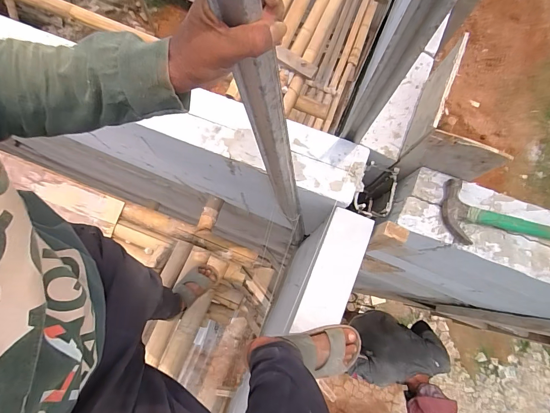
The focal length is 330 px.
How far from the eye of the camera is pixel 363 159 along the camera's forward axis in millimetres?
795

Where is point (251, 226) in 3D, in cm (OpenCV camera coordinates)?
(-16.9, 14.7, 239.9)

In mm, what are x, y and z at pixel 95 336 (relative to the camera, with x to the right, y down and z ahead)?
(-193, 140, 357)

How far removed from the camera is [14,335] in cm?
20.6

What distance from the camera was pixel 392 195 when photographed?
2.856 ft

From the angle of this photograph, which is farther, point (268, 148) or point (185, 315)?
point (185, 315)

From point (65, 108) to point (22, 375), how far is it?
22.9 cm

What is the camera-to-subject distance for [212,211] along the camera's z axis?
150.2 centimetres

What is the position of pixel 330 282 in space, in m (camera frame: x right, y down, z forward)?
(0.135, 0.185, 0.812)

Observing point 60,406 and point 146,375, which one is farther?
point 146,375

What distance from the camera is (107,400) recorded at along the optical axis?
374mm

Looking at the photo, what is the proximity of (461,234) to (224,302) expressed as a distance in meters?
0.955

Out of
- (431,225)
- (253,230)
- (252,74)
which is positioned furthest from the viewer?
(253,230)

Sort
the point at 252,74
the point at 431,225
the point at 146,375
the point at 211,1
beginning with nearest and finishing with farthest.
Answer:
the point at 211,1
the point at 252,74
the point at 146,375
the point at 431,225

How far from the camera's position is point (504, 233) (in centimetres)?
73.4

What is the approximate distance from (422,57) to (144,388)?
91.5 cm

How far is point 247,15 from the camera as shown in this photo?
0.843 ft

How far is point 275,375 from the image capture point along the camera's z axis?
1.804ft

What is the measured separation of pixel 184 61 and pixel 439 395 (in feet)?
5.710

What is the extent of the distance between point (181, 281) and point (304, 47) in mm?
1139

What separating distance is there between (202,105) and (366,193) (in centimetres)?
56.1

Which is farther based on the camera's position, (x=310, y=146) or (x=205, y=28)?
(x=310, y=146)

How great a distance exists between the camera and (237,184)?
3.415 feet
